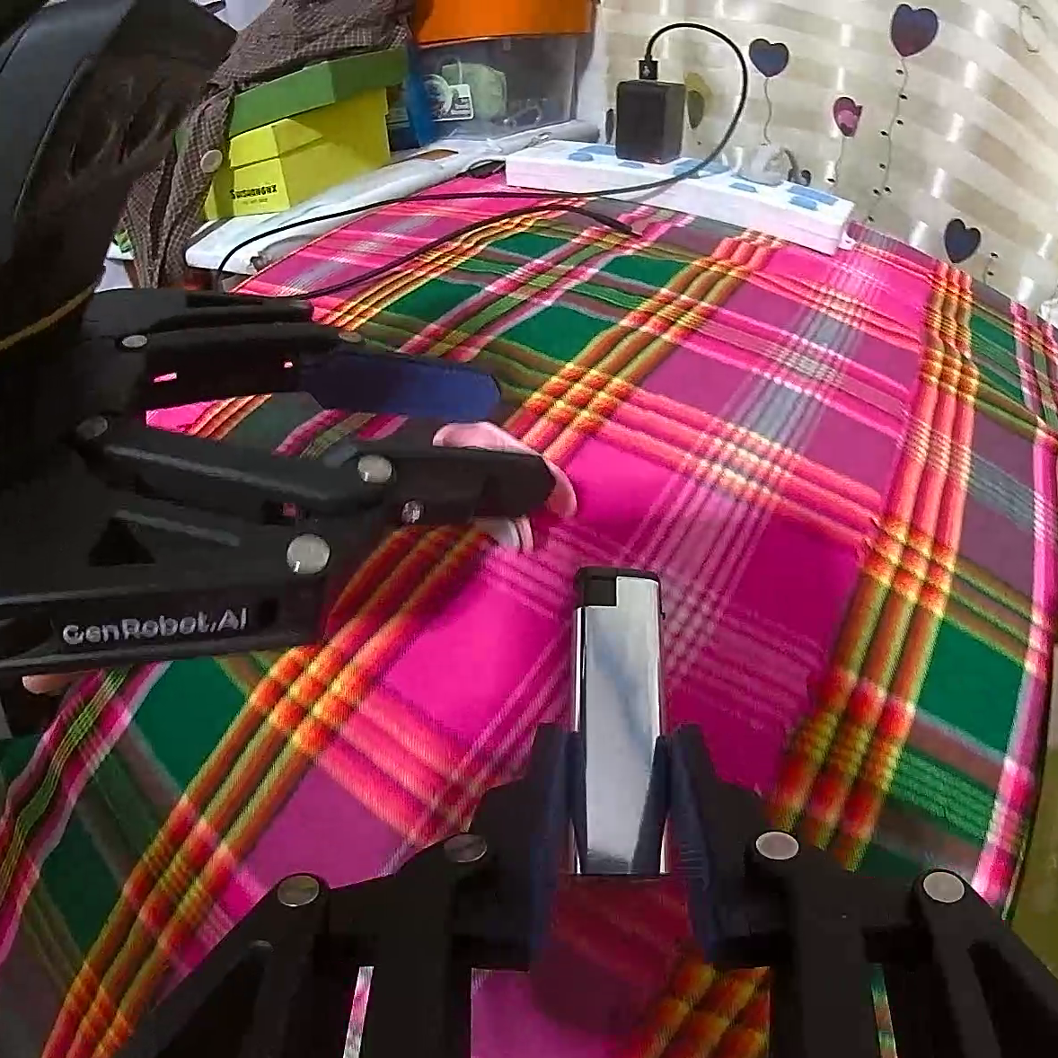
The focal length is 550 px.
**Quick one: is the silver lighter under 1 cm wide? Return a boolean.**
false

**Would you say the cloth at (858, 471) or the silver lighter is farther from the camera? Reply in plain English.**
In terms of distance to the camera, between the cloth at (858, 471) and the silver lighter the larger belongs to the cloth.

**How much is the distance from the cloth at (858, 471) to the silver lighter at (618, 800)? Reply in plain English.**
From the cloth at (858, 471) to the silver lighter at (618, 800) it is 14.1 cm.

